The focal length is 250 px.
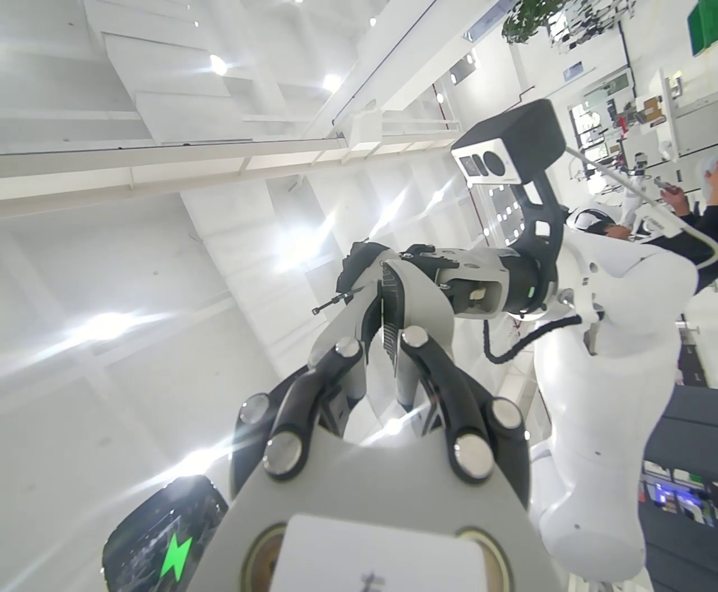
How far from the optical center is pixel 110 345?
357.0cm

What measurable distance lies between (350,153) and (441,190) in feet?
10.212

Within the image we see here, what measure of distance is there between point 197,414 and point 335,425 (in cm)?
550.0

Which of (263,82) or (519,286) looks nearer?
(519,286)

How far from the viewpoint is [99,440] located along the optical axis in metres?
3.236

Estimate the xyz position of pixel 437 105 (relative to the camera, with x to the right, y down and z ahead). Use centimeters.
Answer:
(167.1, -505.4, 735.8)

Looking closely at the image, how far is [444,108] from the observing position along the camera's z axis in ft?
24.182

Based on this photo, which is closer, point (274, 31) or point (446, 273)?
point (446, 273)

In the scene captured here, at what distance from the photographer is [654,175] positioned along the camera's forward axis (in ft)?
6.255

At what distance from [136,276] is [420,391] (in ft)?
17.293

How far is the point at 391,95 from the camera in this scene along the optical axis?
467.0cm

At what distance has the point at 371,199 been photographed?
20.446ft

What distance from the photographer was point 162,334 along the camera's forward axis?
3.934m

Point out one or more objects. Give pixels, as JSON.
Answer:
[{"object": "black cable", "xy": [527, 341]}]

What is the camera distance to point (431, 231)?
6879mm

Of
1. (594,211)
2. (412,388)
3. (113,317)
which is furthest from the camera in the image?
(113,317)

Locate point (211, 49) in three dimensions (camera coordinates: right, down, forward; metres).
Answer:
(-2.579, -3.473, 3.821)

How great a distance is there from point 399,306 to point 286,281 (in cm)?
548.6
